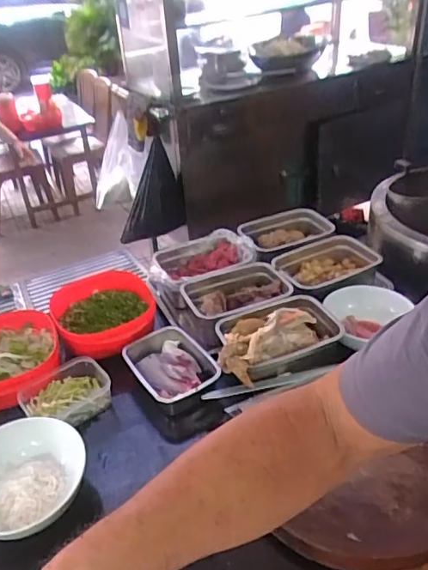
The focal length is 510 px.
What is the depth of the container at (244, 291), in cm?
108.0
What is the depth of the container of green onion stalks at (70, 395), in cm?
93.0
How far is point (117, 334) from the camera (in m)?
1.064
